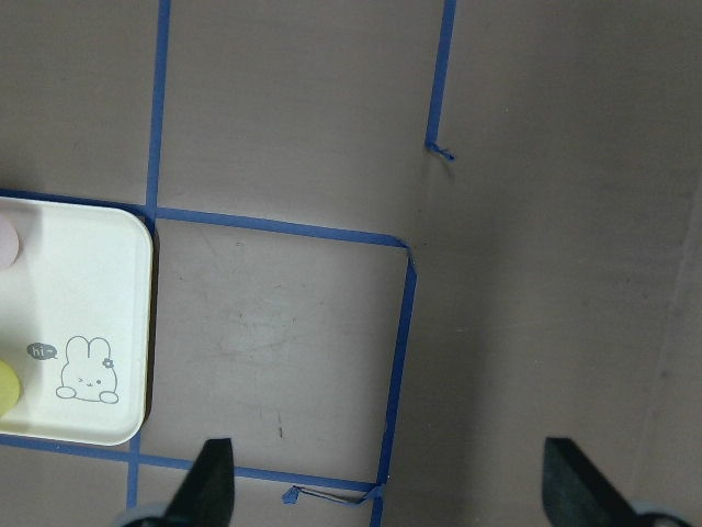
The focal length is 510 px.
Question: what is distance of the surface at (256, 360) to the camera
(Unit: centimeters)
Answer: 47.7

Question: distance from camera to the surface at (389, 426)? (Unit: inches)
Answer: 19.0

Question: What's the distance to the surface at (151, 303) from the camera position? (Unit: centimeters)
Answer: 47.0

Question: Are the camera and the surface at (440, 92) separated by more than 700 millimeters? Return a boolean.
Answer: false

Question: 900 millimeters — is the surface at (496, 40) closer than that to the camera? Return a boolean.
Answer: true

